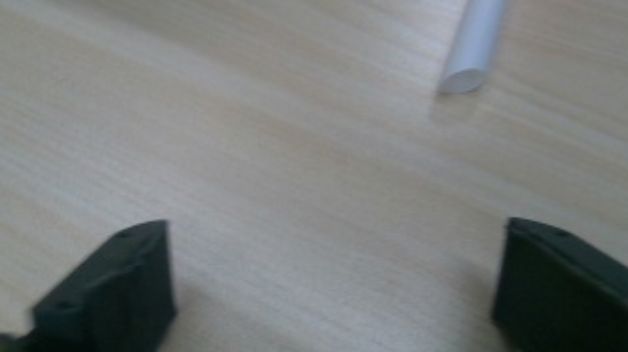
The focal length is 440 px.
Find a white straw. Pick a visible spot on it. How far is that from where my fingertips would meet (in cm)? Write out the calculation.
Where the fingertips would meet: pixel (329, 236), depth: about 11.2 cm
White straw: pixel (469, 61), depth: about 13.9 cm
Forward = object depth - fingertip depth = 13.9 - 11.2 = 2.7 cm
Right of the fingertips: about 4.7 cm
Down from the fingertips: about -5.4 cm
Straight-line distance = sqrt(forward^2 + right^2 + down^2) = sqrt(2.7^2 + 4.7^2 + (-5.4)^2) = 7.7 cm
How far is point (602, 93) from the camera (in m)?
0.136
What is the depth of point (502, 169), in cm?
12.3
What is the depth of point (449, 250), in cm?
11.2
